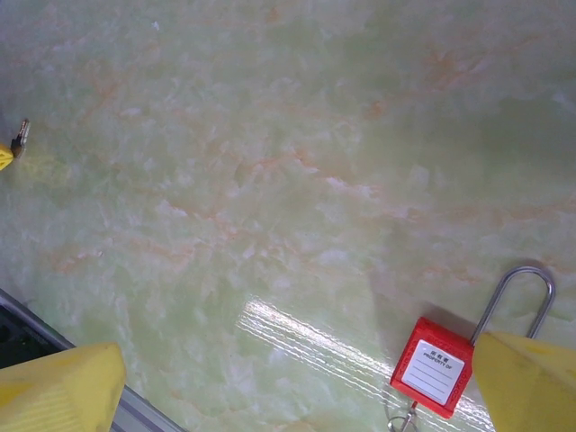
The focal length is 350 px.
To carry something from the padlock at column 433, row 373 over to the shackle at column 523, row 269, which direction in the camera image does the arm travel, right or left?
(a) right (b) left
a

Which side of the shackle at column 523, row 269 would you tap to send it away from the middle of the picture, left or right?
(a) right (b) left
b

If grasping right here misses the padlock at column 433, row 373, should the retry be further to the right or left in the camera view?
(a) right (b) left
a

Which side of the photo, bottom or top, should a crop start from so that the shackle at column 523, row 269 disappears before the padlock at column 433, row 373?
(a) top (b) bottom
a

